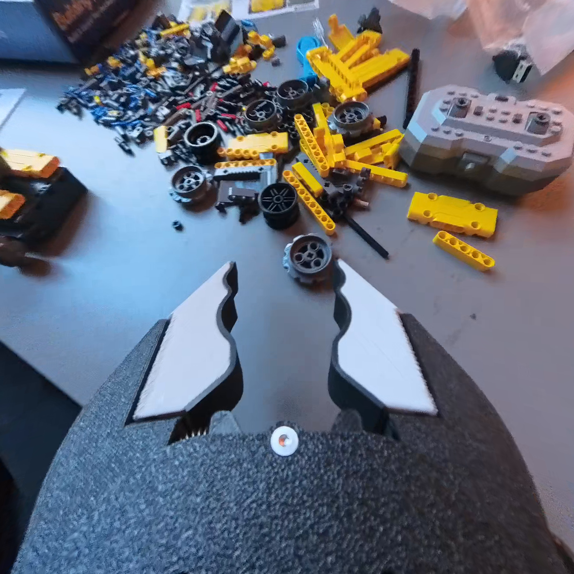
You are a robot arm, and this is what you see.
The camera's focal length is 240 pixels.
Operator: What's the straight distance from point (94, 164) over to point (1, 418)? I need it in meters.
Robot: 0.282
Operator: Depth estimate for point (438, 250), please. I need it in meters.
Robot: 0.174
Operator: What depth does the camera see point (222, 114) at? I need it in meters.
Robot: 0.246
